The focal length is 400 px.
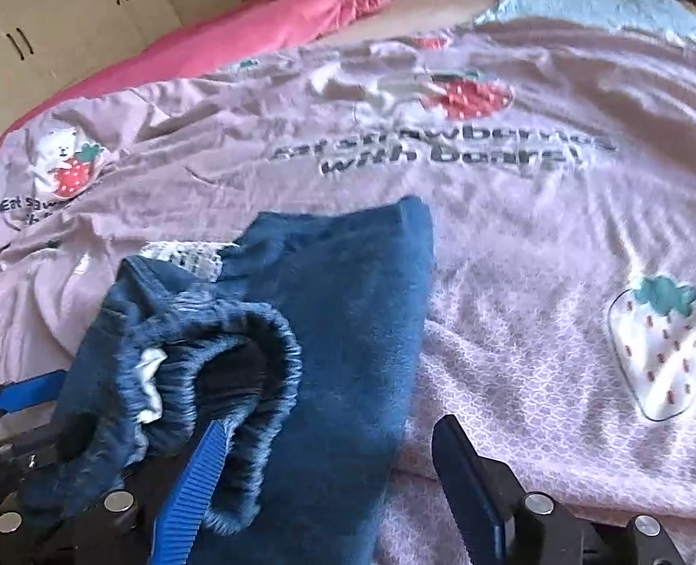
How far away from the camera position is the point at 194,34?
744 millimetres

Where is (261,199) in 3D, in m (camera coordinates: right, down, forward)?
(-0.063, -0.062, 0.288)

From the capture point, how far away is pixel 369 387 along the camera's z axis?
134 millimetres

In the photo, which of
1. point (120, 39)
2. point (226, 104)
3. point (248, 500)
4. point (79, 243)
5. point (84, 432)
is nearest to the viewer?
point (248, 500)

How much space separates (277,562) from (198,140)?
433 millimetres

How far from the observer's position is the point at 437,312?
0.550 ft

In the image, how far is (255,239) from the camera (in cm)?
21.2

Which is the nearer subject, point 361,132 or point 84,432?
point 84,432

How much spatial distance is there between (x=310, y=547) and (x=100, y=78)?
96.6 cm

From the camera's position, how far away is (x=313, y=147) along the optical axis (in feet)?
1.037

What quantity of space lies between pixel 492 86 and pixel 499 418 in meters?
0.305

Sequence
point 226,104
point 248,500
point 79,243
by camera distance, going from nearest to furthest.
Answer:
point 248,500, point 79,243, point 226,104

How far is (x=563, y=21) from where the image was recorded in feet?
1.350

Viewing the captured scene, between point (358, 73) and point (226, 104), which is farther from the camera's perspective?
point (226, 104)

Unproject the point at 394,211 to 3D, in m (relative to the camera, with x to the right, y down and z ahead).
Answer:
(0.021, -0.032, 0.180)

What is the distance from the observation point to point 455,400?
0.443ft

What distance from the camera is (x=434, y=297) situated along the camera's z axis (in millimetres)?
174

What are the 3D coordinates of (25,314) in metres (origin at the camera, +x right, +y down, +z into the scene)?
(-0.326, 0.022, 0.309)

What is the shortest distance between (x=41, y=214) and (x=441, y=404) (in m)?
0.637

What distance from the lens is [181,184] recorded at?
36.1 centimetres

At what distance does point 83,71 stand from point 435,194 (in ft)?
8.472

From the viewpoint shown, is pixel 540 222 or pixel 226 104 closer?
pixel 540 222

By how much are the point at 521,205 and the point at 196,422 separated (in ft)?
0.627
